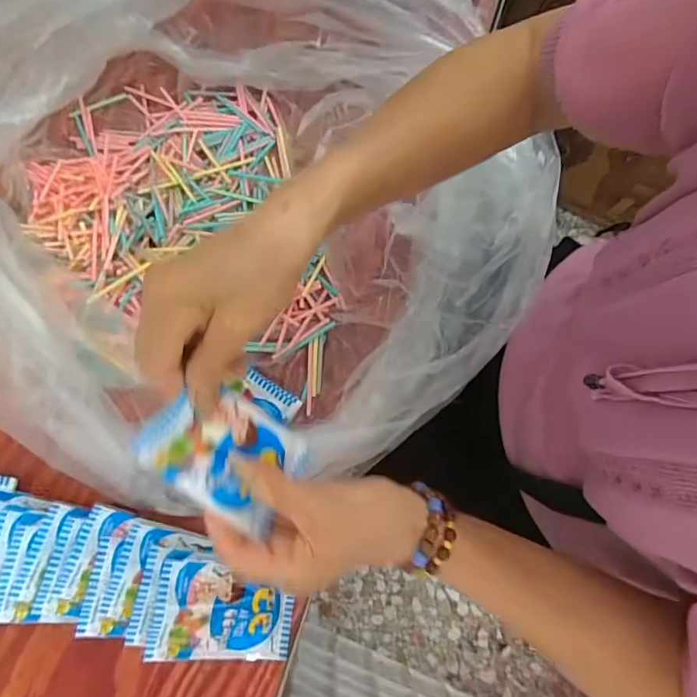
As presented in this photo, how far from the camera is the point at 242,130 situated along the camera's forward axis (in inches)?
17.77

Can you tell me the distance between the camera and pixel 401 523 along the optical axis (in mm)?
289

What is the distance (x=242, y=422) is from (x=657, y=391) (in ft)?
0.757

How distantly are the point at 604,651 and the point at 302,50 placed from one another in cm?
51.1

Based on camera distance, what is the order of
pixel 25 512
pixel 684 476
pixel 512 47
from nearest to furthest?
pixel 684 476 < pixel 512 47 < pixel 25 512

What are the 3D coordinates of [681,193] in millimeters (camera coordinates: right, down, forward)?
(186, -88, 273)

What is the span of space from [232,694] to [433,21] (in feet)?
1.894

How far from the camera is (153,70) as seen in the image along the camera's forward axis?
467 millimetres

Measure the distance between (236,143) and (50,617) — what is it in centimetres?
42.1

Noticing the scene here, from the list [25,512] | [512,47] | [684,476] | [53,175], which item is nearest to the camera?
[684,476]

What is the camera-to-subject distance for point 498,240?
431 mm

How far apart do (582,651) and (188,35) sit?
22.67 inches

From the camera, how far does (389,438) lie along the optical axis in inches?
14.95

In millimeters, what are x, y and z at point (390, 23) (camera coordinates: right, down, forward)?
(36, -293, 408)

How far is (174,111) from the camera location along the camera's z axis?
1.453 ft

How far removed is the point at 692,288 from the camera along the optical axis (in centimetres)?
24.3

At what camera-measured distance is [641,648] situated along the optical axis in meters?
0.297

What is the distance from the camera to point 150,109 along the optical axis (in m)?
0.455

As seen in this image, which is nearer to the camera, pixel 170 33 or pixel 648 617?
pixel 648 617

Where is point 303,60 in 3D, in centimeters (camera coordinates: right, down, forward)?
(-4.4, -27.2, 42.3)

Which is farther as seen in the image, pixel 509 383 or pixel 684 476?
pixel 509 383

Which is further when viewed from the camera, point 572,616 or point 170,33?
point 170,33

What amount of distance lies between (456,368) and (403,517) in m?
0.129
